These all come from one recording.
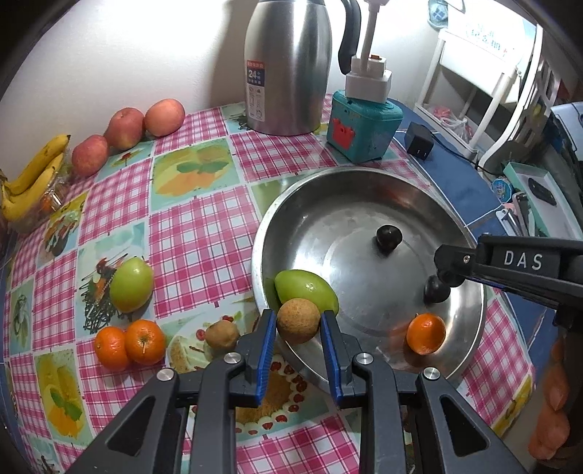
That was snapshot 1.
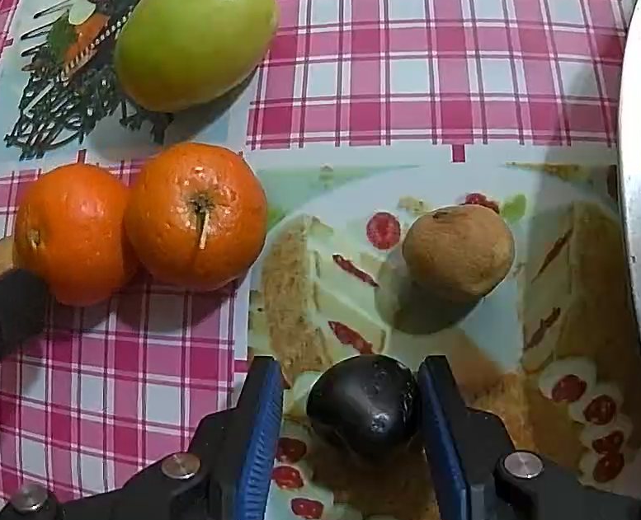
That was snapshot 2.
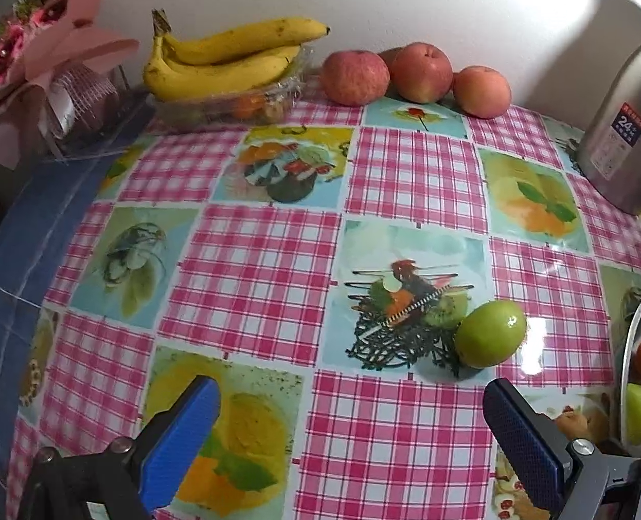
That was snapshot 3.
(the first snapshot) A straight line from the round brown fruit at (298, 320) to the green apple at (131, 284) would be 14.2 cm long.
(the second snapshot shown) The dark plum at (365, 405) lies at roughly 11.1 cm from the camera.
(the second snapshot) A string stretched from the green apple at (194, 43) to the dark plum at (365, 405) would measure 10.0 cm.
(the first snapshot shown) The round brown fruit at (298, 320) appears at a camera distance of 12.2 cm.
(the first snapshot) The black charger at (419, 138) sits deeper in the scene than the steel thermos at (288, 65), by 7.7 cm.
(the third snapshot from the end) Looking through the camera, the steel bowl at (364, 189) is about 23.9 cm away.
